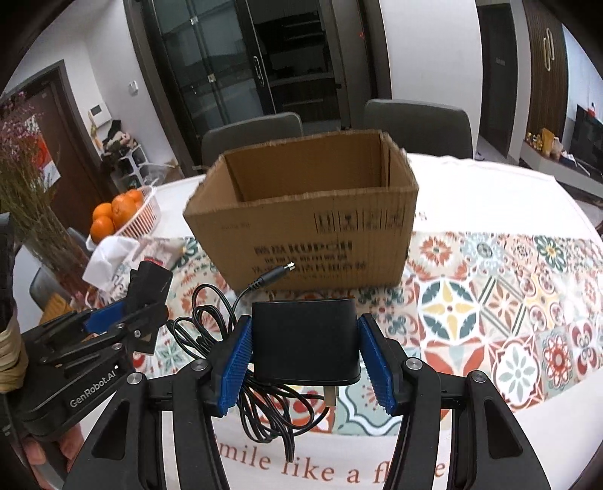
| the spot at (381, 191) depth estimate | 17.6 cm |
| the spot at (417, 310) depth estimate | 25.8 cm |
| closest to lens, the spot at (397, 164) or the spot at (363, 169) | the spot at (397, 164) |
